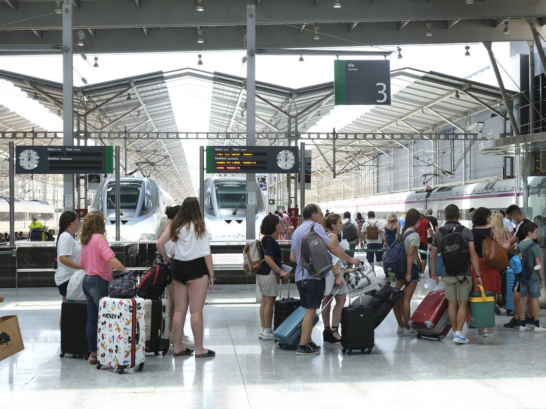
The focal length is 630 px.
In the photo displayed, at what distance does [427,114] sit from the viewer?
2961 centimetres

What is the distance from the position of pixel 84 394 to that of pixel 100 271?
1.33 m

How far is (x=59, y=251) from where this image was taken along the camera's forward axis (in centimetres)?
671

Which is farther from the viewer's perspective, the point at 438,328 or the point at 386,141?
the point at 386,141

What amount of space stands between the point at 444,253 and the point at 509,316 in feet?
8.92

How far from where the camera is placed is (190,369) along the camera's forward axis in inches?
238

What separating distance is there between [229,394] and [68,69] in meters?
8.30

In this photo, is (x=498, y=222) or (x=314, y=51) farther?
(x=314, y=51)

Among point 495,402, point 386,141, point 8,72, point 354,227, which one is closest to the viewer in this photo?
point 495,402

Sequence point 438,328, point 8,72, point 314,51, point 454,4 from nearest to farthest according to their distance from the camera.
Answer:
1. point 438,328
2. point 314,51
3. point 454,4
4. point 8,72

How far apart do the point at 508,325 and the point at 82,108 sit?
22.0 meters

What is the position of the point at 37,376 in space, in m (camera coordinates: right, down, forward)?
(-2.17, 1.59, 5.84)

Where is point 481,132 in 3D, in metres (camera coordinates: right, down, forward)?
(8.87, -3.08, 26.83)

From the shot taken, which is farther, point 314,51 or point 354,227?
point 354,227

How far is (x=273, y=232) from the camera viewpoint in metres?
7.23

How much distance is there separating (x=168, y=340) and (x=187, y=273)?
90 cm

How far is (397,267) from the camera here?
25.0 ft

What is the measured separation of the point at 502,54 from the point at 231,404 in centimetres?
2574

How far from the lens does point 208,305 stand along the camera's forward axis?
10.3 m

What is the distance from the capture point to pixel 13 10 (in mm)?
14017

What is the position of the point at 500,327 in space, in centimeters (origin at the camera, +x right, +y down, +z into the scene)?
(298, 162, 827)

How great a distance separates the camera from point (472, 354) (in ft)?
21.8

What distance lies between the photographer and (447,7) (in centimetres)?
1417
